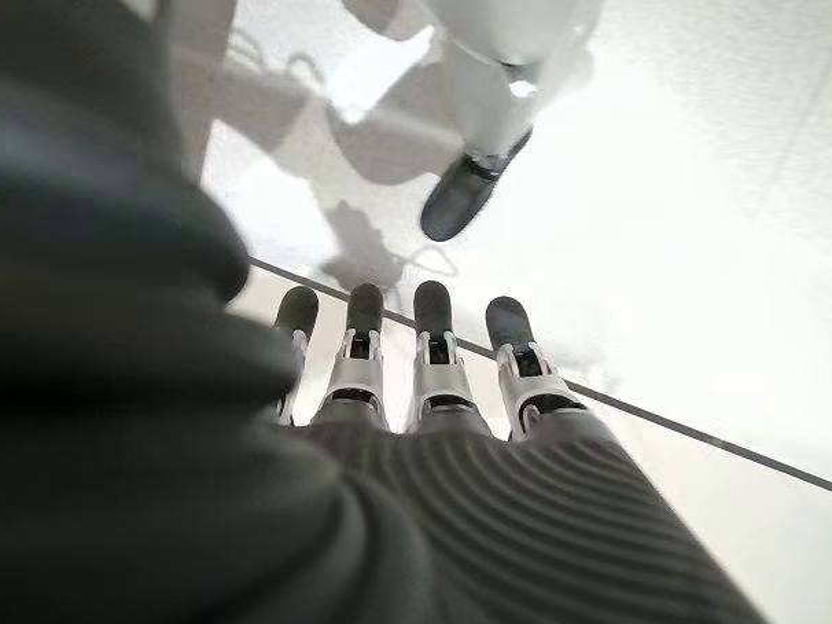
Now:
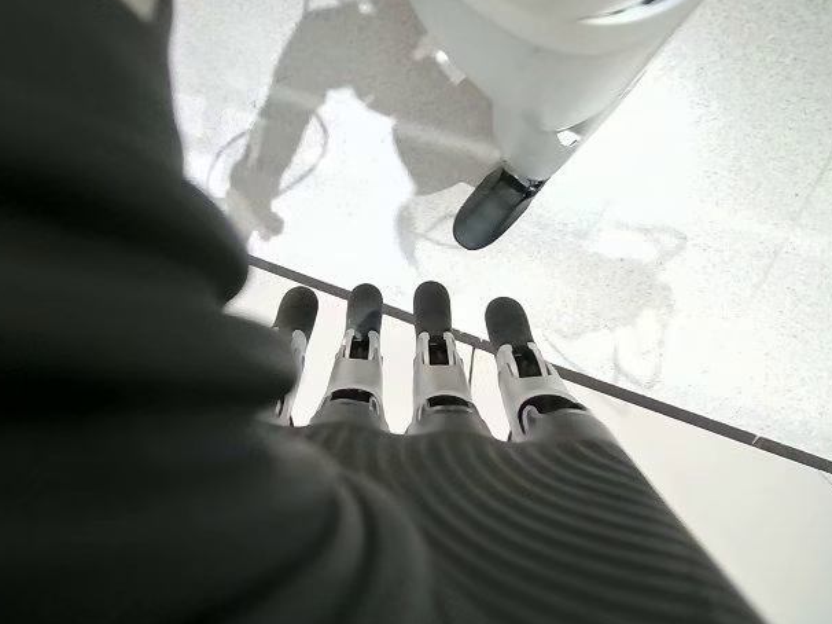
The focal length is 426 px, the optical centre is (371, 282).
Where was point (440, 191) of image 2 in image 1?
[406, 182]
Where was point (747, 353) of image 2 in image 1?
[707, 352]
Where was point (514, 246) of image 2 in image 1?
[477, 237]
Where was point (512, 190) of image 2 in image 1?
[475, 176]
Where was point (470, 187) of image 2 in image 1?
[435, 177]
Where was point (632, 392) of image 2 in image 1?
[594, 391]
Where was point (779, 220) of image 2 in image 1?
[736, 217]
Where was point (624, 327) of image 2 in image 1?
[586, 323]
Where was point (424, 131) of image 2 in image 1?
[390, 116]
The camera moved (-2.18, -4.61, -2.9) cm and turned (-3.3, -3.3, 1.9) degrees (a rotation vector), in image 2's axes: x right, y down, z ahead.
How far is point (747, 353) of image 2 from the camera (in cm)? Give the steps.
Same point in image 1: (707, 352)
Lens distortion: too large to triangulate
Estimated depth ≈ 53.4 cm
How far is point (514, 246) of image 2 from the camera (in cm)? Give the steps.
Same point in image 1: (477, 237)
Lens distortion: small
Corrected for the turn = (477, 237) rotated by (3.3, 3.3, -1.9) degrees = (502, 207)
Disparity in y = 207 - 246 = -39 px
Pixels from centre = 207 - 282 = -75 px
Depth = (focal length · move down - pixels from centre · move ahead) / disparity = (426 · (-4.61) - (-75) · (-2.9)) / (-39) = (-1963.86 - 217.5) / (-39) = -2181.36 / (-39) = 55.9 cm
